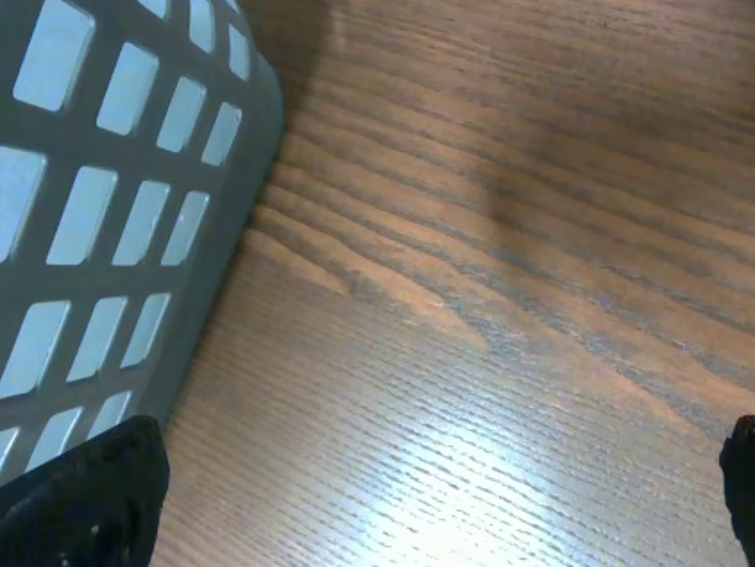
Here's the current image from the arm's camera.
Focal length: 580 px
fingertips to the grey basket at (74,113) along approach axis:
5 cm.
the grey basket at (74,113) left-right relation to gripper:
Left.
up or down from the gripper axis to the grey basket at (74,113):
Up.
